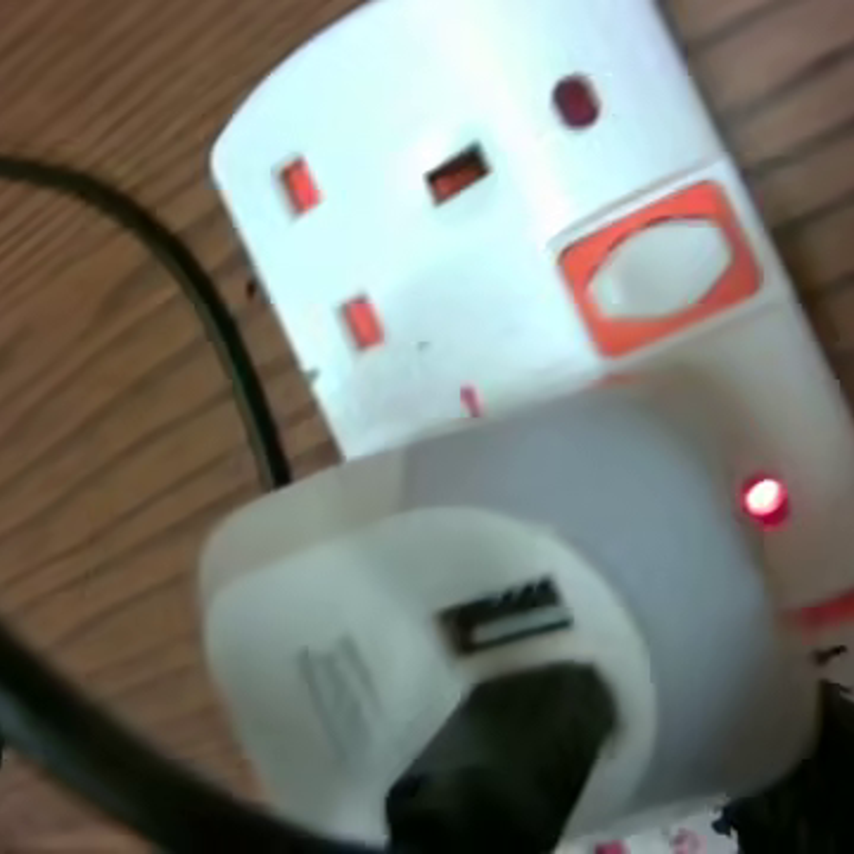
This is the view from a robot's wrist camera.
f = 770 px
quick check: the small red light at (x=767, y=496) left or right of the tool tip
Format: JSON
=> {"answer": "right"}
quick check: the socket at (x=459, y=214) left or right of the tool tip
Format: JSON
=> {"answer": "right"}
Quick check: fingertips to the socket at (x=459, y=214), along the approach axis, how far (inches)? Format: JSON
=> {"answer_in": 1.3}
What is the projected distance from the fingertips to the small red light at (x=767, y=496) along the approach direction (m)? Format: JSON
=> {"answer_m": 0.011}
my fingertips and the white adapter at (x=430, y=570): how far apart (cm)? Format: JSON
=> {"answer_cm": 2.7}
